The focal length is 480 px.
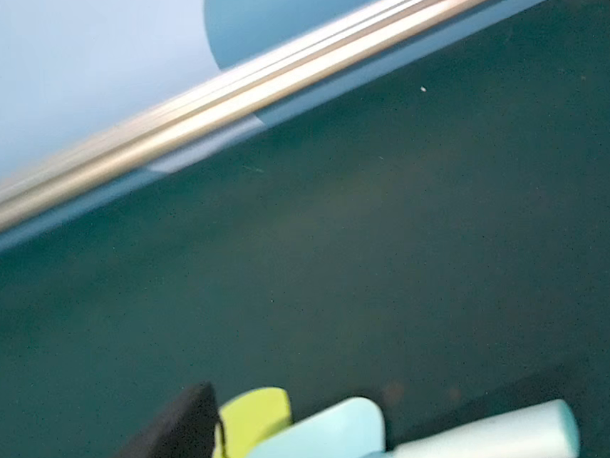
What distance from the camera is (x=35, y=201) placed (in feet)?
1.704

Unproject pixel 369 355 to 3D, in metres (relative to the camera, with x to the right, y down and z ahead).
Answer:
(0.047, 0.079, 0.350)

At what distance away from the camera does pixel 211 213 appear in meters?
0.505

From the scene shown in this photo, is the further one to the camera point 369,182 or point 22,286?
point 22,286

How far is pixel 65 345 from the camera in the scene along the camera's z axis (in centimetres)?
50.7

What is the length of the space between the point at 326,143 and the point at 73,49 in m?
0.227

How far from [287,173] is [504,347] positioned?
0.852ft

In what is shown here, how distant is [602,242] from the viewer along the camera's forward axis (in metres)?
0.295

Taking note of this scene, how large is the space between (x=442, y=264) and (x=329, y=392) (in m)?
0.110

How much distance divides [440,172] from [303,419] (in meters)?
0.195

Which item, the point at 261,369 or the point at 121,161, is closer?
the point at 261,369

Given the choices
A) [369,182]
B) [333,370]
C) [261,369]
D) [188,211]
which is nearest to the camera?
[333,370]

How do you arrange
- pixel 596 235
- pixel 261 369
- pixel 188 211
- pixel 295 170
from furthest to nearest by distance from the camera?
pixel 188 211 → pixel 295 170 → pixel 261 369 → pixel 596 235

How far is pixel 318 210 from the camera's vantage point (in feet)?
1.441

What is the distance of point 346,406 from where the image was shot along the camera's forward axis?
33.2 cm

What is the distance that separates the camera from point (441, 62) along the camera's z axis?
45.2 centimetres

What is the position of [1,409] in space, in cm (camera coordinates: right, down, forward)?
(-23.4, 12.8, 50.6)

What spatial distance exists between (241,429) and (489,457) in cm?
17.1

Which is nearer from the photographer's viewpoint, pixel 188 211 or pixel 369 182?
pixel 369 182

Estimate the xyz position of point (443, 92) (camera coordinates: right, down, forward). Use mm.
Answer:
(131, -122, 433)

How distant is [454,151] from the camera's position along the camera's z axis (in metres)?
0.394

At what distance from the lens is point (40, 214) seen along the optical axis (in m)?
0.602

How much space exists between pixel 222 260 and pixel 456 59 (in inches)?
11.06
